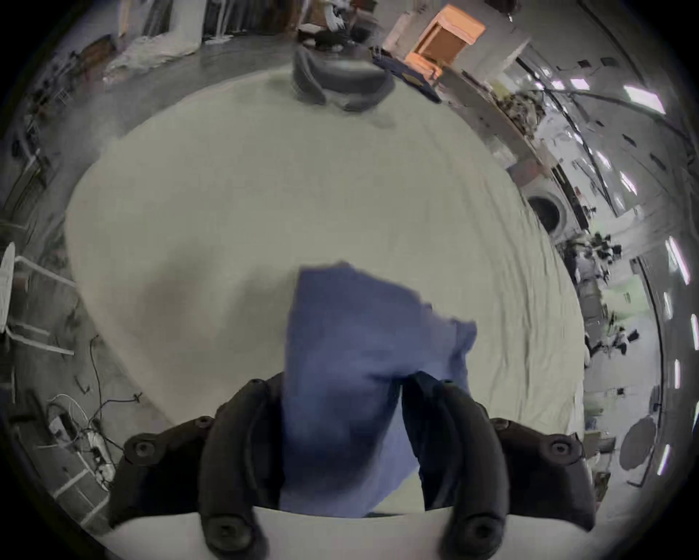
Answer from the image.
pixel [415, 267] vs pixel [190, 200] farther: pixel [415, 267]
closest to lens, pixel [501, 193] or pixel [442, 170]: pixel [442, 170]
est. distance pixel [501, 193] to pixel [463, 286] (cm): 44.1
camera range to pixel [270, 156] (cm): 19.6
